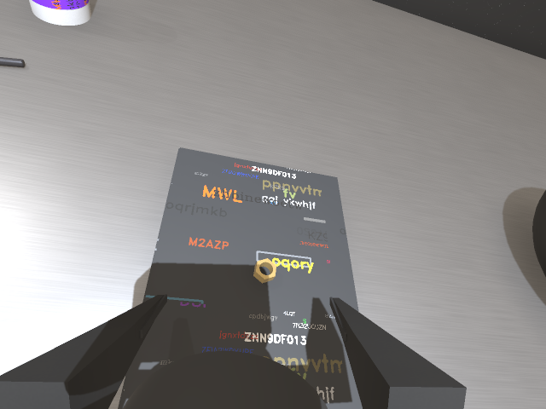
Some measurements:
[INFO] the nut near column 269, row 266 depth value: 20.9 centimeters.
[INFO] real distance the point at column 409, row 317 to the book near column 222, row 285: 13.9 centimeters.
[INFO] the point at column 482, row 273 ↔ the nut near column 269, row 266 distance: 19.8 centimeters.
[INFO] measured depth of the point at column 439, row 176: 34.2 centimeters.
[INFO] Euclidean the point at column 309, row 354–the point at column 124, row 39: 33.7 centimeters.
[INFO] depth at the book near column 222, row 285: 19.6 centimeters.
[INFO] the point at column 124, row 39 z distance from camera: 32.6 centimeters.
